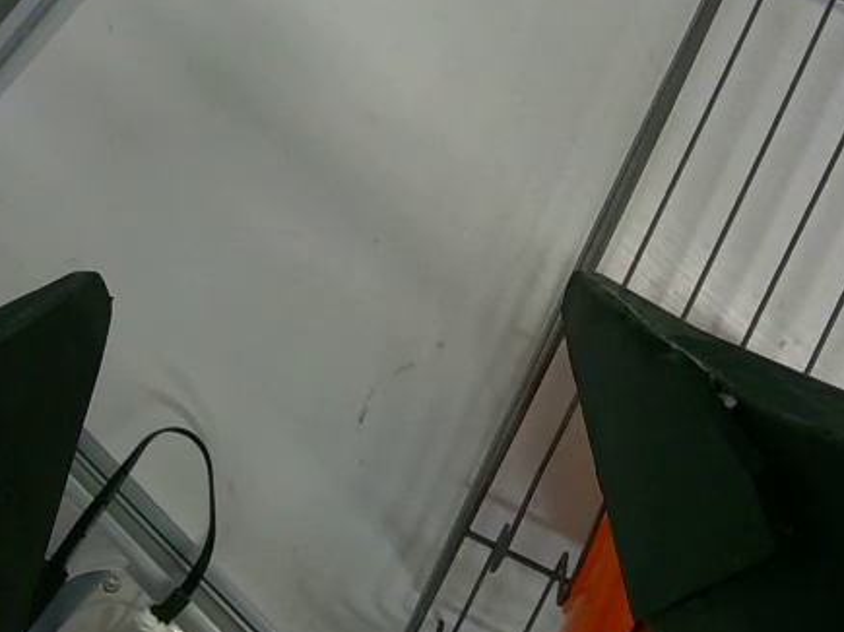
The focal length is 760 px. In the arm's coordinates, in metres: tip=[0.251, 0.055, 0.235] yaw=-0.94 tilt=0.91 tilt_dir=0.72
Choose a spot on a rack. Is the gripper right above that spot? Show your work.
Rack: pixel (792, 196)
Going straight down, the gripper lands at: (405, 248)
Offset right in the image ≈ 0.187 m
Offset up in the image ≈ 0.025 m
Image right, in the arm's axes = (cos(yaw), sin(yaw)) = (cos(-0.94), sin(-0.94)) = (0.590, -0.808)
Image up, in the arm's axes = (-sin(yaw), cos(yaw)) = (0.808, 0.590)
Move = offset right × image right + offset up × image up = 0.187 × (0.590, -0.808) + 0.025 × (0.808, 0.590) = (0.131, -0.136) m
New position = tip + move = (0.251, 0.055) + (0.131, -0.136) = (0.382, -0.081) m
Distance to move = √(0.131² + (-0.136)²) = 0.189 m
Lined up (within 0.02 m)? 0.189 ≥ 0.02, so no
